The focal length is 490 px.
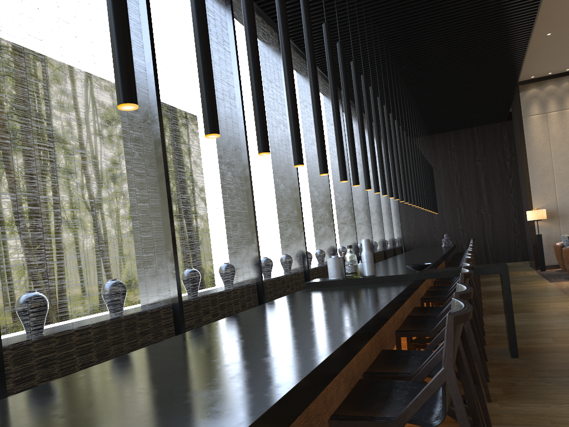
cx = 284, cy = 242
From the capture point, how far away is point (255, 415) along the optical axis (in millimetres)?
1232

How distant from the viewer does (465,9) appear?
6.44 metres

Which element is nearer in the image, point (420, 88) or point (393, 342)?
point (393, 342)

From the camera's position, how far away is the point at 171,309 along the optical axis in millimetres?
3636

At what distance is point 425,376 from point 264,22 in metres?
5.23

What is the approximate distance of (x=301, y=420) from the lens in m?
2.38

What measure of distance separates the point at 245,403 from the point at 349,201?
8102mm

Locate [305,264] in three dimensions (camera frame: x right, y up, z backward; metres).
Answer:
(0.27, -0.29, -6.42)

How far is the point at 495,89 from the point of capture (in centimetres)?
1038

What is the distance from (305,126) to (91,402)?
20.1 feet

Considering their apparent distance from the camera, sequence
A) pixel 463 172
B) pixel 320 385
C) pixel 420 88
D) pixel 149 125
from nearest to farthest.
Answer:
pixel 320 385 < pixel 149 125 < pixel 420 88 < pixel 463 172

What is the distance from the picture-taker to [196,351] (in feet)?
7.10

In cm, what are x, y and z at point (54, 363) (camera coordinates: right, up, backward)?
(-122, -64, -262)

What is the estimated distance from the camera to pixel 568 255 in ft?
28.2

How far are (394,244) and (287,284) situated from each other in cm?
812

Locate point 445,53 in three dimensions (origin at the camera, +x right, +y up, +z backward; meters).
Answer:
(2.59, 3.04, -7.90)

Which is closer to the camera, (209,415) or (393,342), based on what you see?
(209,415)

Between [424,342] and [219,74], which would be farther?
[219,74]

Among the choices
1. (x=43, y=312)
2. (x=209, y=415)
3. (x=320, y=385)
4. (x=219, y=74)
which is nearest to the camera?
(x=209, y=415)

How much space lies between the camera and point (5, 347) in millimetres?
2359

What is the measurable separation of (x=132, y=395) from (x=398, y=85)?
889cm

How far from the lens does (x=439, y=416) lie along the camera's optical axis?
5.75ft

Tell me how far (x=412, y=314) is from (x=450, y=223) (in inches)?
441
